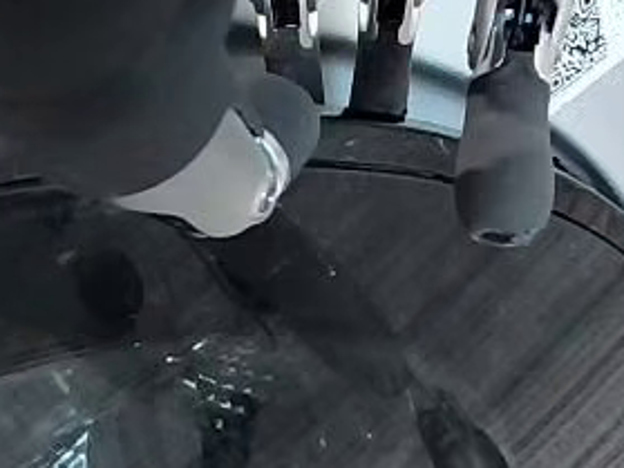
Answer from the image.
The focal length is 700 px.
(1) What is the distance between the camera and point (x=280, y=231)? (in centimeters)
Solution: approx. 16.1 cm
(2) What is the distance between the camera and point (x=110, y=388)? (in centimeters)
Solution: approx. 17.4 cm
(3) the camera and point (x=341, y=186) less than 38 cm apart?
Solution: yes
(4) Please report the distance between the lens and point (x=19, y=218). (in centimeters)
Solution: approx. 13.8 cm
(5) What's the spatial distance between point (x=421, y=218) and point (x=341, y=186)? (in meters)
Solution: approx. 0.022 m
